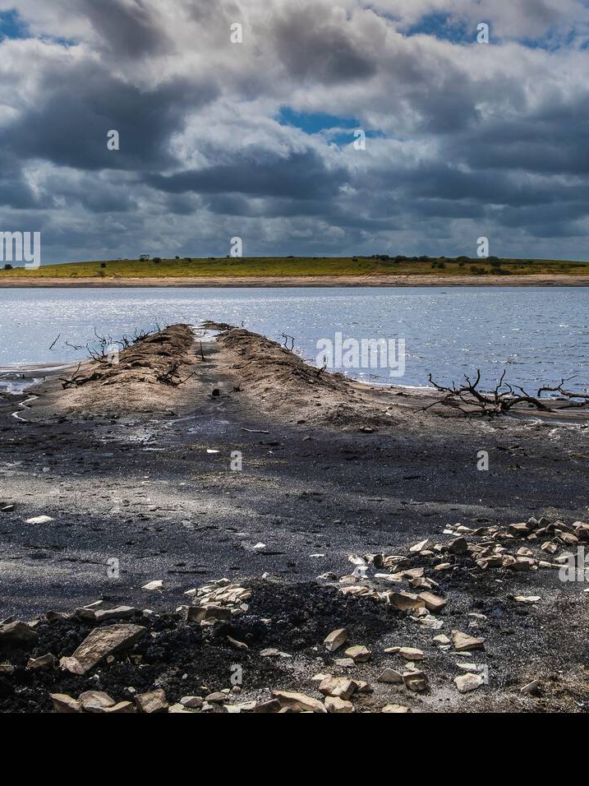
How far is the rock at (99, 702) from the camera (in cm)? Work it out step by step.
Opposite edges: (78, 701), (115, 701)
Physical size: about 26.3 cm
Apparent size = 115 - 78 = 37 px
Focal length: about 690 px
Depth = focal length * physical size / apparent size = 690 * 26.3 / 37 = 490.5 cm
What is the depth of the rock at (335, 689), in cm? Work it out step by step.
Opposite edges: (319, 683), (356, 690)
Physical size: about 27.8 cm
Apparent size = sqrt((356 - 319)^2 + (690 - 683)^2) = 38 px
Depth = focal length * physical size / apparent size = 690 * 27.8 / 38 = 504.8 cm
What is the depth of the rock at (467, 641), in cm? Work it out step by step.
Opposite edges: (451, 641), (484, 641)
Physical size: about 28.8 cm
Apparent size = 484 - 451 = 33 px
Depth = focal length * physical size / apparent size = 690 * 28.8 / 33 = 602.2 cm
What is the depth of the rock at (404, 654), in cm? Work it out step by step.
Opposite edges: (384, 649), (424, 656)
Physical size: about 33.9 cm
Apparent size = sqrt((424 - 384)^2 + (656 - 649)^2) = 41 px
Depth = focal length * physical size / apparent size = 690 * 33.9 / 41 = 570.5 cm
